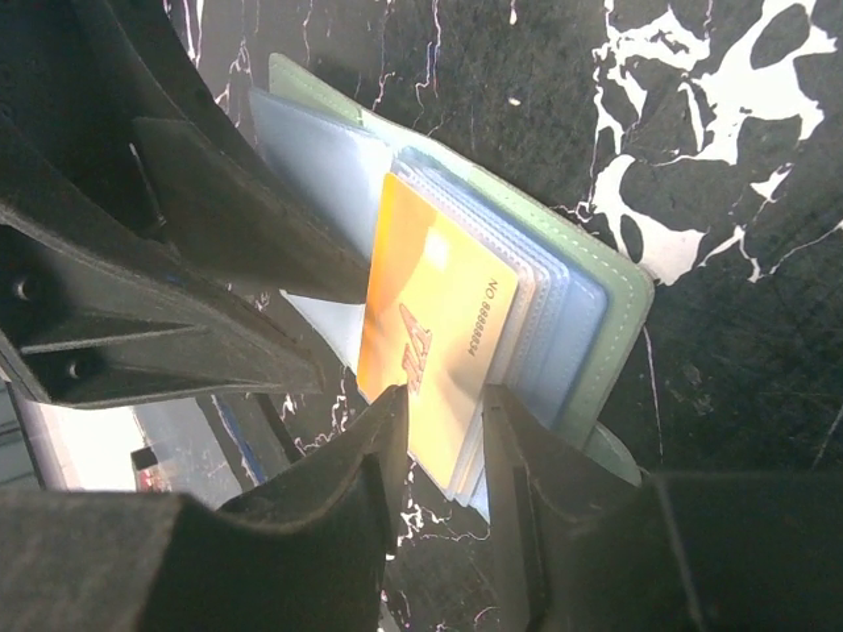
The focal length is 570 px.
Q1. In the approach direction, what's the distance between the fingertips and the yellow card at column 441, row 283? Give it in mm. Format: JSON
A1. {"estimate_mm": 23}

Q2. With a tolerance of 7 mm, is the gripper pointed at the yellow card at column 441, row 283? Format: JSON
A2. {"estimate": false}

